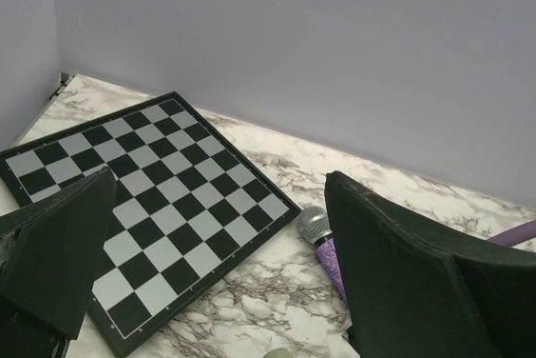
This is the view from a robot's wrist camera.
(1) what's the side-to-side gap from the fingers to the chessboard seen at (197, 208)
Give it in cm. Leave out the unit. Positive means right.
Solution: -4.6
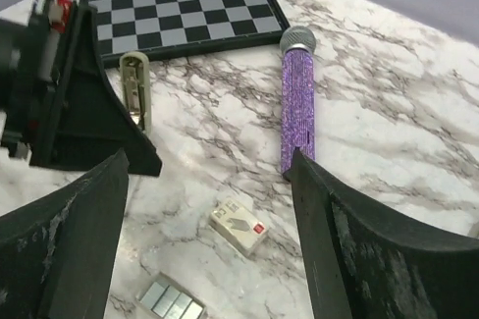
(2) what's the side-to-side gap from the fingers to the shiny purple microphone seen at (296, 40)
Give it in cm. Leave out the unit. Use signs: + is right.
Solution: 10.7
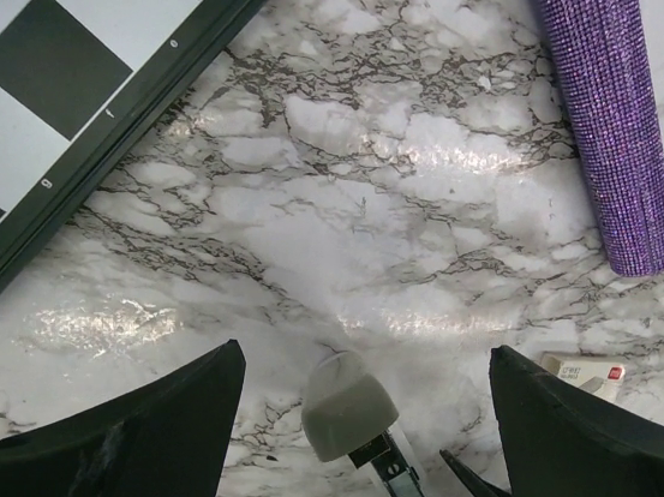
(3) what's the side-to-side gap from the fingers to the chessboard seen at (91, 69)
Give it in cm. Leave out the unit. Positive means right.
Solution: -10.0
